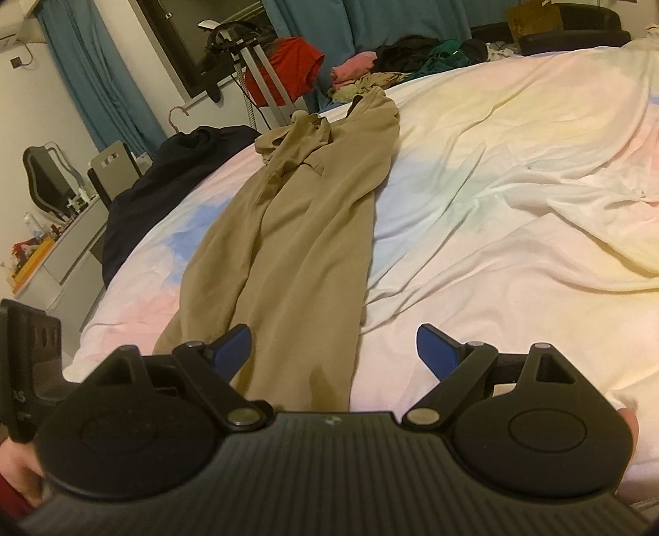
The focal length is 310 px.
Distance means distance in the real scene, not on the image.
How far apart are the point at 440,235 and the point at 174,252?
1.425 feet

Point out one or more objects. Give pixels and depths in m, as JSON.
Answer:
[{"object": "dark garment", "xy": [165, 165], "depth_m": 0.612}, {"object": "red garment", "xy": [288, 66], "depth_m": 1.147}]

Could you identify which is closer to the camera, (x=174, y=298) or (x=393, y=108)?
(x=174, y=298)

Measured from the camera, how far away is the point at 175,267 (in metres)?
0.44

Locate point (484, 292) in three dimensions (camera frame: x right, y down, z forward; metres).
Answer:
(0.110, 0.027, 0.206)

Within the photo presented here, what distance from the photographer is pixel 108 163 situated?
3.747 ft

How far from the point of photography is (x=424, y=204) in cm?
32.5

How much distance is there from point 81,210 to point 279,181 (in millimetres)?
1391

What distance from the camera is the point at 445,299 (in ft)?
0.74

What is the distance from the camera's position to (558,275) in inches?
7.20

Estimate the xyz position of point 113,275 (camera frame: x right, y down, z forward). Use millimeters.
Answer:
(-540, 47, 605)

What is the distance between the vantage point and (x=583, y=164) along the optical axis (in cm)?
25.1

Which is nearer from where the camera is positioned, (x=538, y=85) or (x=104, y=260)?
(x=538, y=85)

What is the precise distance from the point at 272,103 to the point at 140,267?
896 mm

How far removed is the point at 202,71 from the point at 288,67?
0.84m

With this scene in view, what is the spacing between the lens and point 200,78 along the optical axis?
157.9 cm

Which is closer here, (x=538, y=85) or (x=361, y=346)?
(x=361, y=346)

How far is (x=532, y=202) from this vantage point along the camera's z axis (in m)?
0.24
